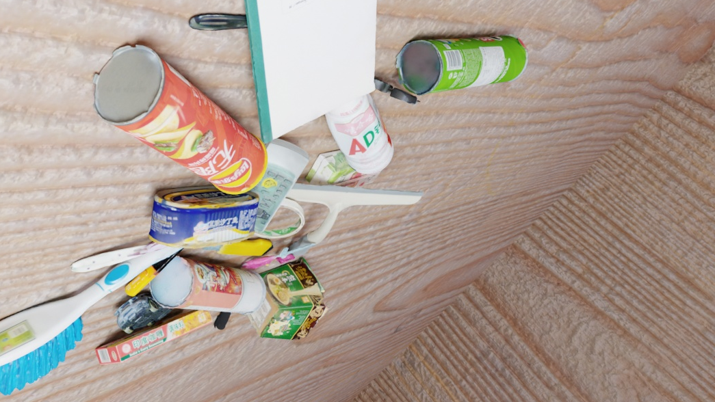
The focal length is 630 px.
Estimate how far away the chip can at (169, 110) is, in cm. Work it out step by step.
Opposite edges: (106, 61), (255, 187)
Real span across the view: about 18.3 cm
Span in the image = sqrt((255 - 106)^2 + (187 - 61)^2) = 195 px
Depth = focal length * real span / span in the image = 630 * 18.3 / 195 = 59.1 cm
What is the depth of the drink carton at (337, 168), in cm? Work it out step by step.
Opposite edges: (310, 169), (378, 173)
Real span across the view: about 10.0 cm
Span in the image = sqrt((378 - 310)^2 + (173 - 169)^2) = 68 px
Depth = focal length * real span / span in the image = 630 * 10.0 / 68 = 92.6 cm
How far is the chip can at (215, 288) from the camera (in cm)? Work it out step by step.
Opposite edges: (154, 277), (263, 299)
Real span across the view: about 16.1 cm
Span in the image = sqrt((263 - 154)^2 + (299 - 277)^2) = 111 px
Depth = focal length * real span / span in the image = 630 * 16.1 / 111 = 91.4 cm
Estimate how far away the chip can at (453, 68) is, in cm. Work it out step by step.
Opposite edges: (396, 69), (527, 61)
Real span across the view: about 17.9 cm
Span in the image = sqrt((527 - 396)^2 + (69 - 61)^2) = 131 px
Depth = focal length * real span / span in the image = 630 * 17.9 / 131 = 86.1 cm
